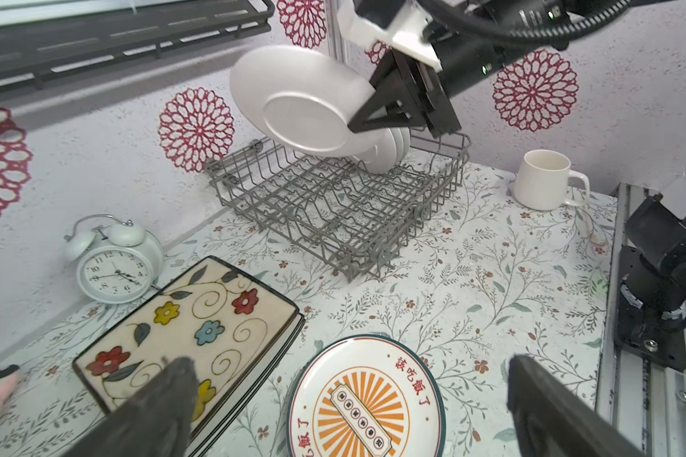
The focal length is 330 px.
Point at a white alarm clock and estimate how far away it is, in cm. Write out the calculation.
Location: (120, 254)
Opposite edges: (84, 291), (136, 224)
Span in pixels = sqrt((136 - 84)**2 + (291 - 224)**2) = 85 px
True span ~ 13.2 cm
Distance = focal length * true span / span in pixels = 330 * 13.2 / 85 = 51.2 cm
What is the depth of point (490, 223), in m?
0.64
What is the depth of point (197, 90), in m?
0.68
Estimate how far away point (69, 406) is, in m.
0.42
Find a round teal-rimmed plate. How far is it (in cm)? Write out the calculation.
Location: (366, 418)
Opposite edges: (289, 408), (443, 408)
Span in pixels = 443 - 289 = 154 px
True span ~ 17.9 cm
Distance = focal length * true span / span in pixels = 330 * 17.9 / 154 = 38.4 cm
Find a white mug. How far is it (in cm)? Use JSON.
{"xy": [541, 185], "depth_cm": 63.2}
